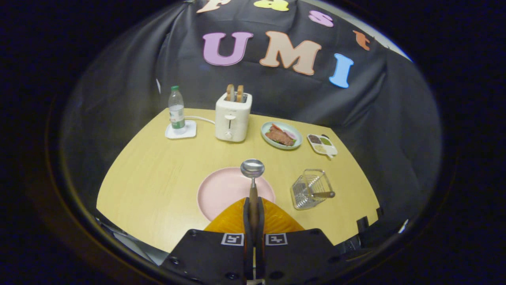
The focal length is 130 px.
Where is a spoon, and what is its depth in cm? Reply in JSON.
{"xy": [253, 173], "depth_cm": 21.9}
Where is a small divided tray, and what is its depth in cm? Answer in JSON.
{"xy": [322, 144], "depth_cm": 61.9}
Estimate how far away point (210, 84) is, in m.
0.694
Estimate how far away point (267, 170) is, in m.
0.429
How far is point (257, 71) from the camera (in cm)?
65.7
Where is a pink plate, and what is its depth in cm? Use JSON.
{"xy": [221, 190], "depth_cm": 32.5}
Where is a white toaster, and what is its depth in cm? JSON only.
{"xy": [233, 116], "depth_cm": 41.3}
